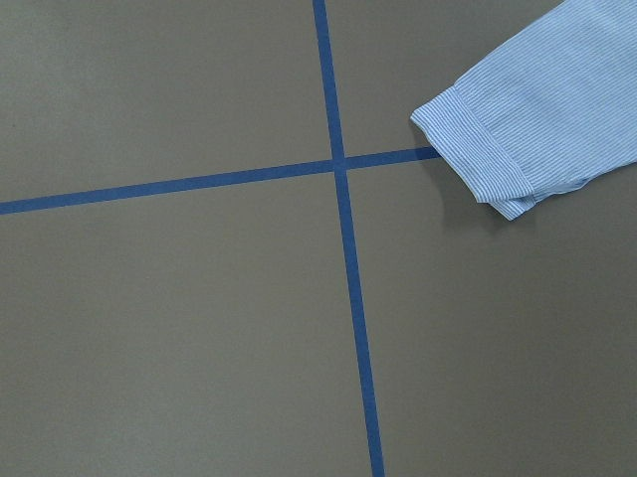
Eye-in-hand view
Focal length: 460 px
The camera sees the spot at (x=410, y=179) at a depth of 37 centimetres.
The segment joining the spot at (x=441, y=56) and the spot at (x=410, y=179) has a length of 10 centimetres.
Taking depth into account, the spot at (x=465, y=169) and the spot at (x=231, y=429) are 28 centimetres apart.
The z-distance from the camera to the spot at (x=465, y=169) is 35 centimetres.
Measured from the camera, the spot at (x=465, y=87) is 37 centimetres away.
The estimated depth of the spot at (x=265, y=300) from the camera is 38 centimetres.
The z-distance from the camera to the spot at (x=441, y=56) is 37 centimetres.
